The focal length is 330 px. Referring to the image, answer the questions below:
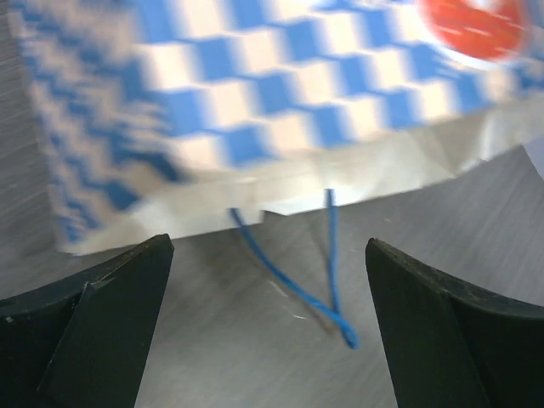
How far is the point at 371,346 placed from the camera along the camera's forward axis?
259 millimetres

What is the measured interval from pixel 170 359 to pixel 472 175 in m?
0.345

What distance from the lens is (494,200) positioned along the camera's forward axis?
0.368 meters

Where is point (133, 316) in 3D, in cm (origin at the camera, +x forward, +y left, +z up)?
(10.9, 4.6, -3.7)

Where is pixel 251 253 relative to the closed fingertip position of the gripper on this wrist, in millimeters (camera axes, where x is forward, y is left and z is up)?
(81, 12, -16)

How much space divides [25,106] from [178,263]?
0.126 m

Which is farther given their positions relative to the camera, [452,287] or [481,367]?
[452,287]

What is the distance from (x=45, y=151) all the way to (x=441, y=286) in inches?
8.19

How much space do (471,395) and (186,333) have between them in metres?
0.164

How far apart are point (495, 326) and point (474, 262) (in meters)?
0.316

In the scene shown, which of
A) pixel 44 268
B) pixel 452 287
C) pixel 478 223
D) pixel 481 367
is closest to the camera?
pixel 481 367

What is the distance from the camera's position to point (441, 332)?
0.273 ft

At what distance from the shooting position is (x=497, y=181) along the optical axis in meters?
0.378

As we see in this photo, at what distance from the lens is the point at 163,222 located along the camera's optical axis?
20.3 centimetres

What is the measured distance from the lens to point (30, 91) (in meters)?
0.191

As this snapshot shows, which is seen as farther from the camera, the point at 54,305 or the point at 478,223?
the point at 478,223

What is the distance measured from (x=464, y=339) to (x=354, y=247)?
0.199 meters

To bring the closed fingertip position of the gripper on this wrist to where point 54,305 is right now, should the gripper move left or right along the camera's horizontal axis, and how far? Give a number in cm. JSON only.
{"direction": "left", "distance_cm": 4.5}

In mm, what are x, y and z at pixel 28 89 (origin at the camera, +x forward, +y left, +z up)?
(191, 141, 67)

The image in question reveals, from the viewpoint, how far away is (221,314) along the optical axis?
8.41 inches

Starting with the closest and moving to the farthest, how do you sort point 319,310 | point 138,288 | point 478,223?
point 138,288 → point 319,310 → point 478,223

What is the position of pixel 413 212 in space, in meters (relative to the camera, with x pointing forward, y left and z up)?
(0.308, -0.131, -0.006)

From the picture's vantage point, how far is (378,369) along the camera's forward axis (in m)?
0.258

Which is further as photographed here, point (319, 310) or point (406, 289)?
point (319, 310)

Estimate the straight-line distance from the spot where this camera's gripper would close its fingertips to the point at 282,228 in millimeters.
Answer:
96

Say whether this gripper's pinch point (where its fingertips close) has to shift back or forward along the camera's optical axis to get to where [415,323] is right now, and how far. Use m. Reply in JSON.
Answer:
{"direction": "back", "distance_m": 0.052}

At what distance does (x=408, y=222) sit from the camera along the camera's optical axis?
302 millimetres
